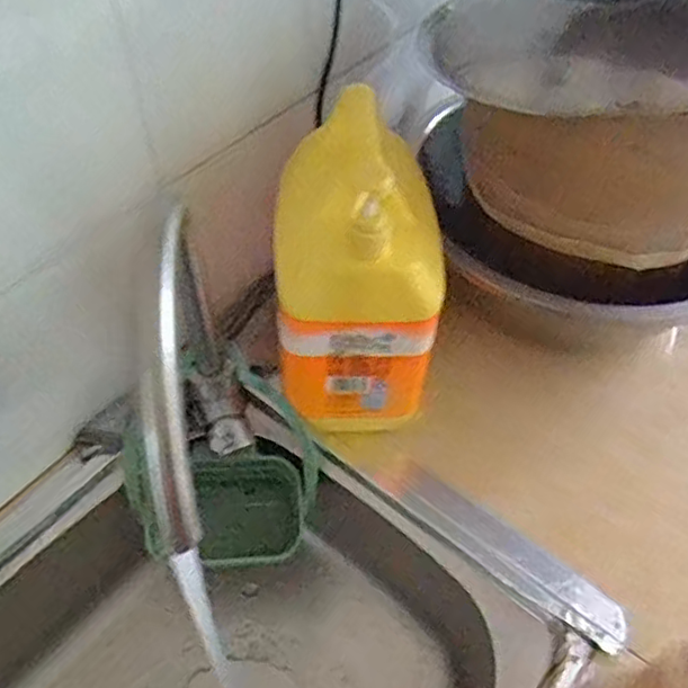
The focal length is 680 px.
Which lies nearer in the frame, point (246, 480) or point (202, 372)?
point (202, 372)

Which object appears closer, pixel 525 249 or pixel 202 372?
pixel 202 372

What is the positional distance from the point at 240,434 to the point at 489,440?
0.782 feet

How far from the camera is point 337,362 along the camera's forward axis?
1.833 ft

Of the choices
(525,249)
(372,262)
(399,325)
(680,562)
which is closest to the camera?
(372,262)

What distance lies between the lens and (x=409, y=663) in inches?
27.23

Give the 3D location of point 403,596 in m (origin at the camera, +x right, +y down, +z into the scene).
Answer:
(0.061, 0.257, 0.694)

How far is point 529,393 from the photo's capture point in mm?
703

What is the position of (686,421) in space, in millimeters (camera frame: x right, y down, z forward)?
(355, 81, 702)

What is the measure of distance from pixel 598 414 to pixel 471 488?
170 mm

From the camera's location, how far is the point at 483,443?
65.5 centimetres

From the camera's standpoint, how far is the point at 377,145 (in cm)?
51.6

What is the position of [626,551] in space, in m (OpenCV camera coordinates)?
(0.251, 0.184, 0.602)

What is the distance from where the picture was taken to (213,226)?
67.7 centimetres

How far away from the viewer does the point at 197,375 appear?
614 mm

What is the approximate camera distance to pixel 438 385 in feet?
2.27

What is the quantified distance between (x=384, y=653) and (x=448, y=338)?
1.099ft

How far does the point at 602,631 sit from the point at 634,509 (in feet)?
0.41

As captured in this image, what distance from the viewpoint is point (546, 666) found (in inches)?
21.71

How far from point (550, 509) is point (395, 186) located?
326 millimetres

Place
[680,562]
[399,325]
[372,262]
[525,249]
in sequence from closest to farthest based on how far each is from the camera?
[372,262] → [399,325] → [680,562] → [525,249]

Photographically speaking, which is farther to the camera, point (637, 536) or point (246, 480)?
point (246, 480)

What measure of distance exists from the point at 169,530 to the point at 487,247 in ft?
1.63
